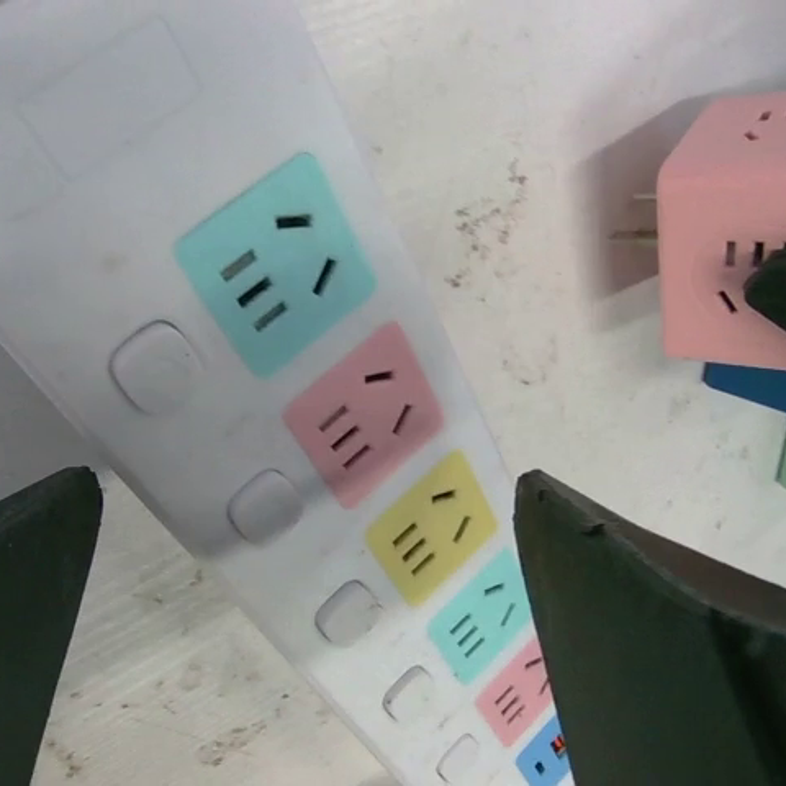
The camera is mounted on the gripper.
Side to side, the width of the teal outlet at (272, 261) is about 3 cm.
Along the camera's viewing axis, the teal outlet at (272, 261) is 14 cm out.
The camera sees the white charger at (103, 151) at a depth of 12 cm.
